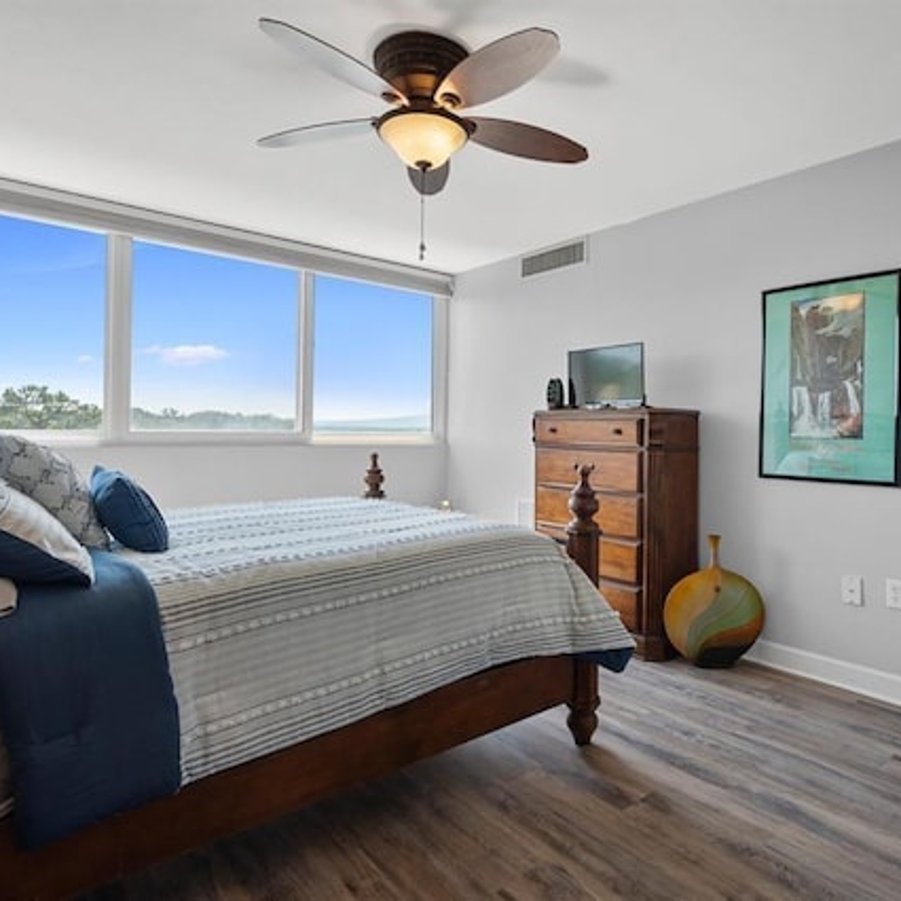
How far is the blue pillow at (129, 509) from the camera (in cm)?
196.8
